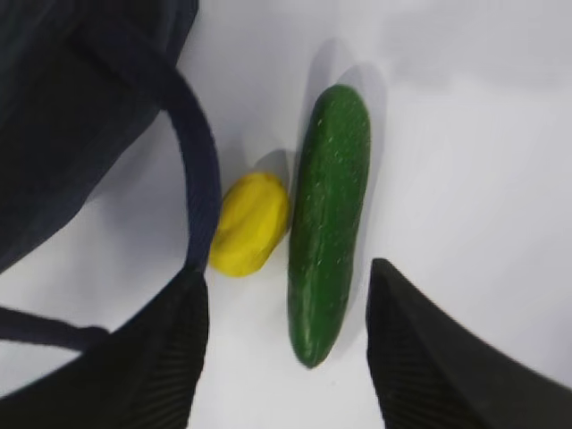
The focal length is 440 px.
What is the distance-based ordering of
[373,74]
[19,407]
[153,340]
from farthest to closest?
[373,74] > [153,340] > [19,407]

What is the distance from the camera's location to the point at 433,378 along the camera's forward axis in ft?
0.243

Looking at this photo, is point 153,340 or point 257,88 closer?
point 153,340

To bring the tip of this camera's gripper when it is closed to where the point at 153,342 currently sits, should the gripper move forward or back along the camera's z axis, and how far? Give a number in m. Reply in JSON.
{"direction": "back", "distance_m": 0.041}

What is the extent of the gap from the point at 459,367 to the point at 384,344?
3.4cm

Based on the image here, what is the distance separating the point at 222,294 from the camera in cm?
31.1

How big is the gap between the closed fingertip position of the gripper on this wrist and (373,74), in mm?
202

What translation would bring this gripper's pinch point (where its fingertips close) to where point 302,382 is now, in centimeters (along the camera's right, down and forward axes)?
(1.1, 10.3, 18.7)

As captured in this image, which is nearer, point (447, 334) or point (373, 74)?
point (447, 334)

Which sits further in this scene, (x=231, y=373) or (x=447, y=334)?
(x=231, y=373)

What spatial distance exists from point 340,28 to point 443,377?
0.841ft

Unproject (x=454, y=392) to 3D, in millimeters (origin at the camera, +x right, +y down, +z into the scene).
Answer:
(24, 29, 65)

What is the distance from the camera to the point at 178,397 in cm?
9.4

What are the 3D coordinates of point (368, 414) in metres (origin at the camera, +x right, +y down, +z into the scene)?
(0.055, 0.148, 0.303)

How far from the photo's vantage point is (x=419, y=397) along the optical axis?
0.267 ft

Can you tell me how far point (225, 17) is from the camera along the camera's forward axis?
0.950ft

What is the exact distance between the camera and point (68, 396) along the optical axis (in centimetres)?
6.3

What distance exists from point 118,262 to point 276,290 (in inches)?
4.27

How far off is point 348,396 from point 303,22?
0.832ft

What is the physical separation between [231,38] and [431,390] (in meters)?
0.262

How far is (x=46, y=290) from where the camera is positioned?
1.003ft

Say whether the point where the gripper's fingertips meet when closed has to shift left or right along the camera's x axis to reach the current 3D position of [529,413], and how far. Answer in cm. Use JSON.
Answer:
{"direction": "right", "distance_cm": 3.3}

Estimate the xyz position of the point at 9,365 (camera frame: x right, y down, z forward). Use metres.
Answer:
(-0.207, 0.125, 0.327)

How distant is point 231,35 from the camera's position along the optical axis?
0.289 metres

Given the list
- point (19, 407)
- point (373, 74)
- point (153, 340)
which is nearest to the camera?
point (19, 407)

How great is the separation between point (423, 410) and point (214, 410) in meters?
0.272

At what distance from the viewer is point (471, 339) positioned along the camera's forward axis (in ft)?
0.270
